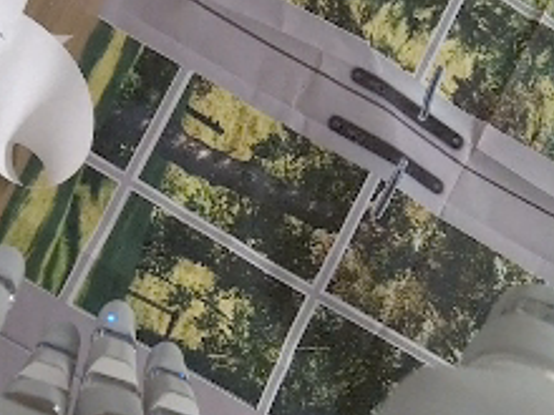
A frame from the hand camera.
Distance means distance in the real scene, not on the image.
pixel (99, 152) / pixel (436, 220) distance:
0.32 m
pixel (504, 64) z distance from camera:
0.61 m
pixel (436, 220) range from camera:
0.56 m
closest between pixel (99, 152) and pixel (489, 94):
pixel (99, 152)
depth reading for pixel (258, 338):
0.51 m
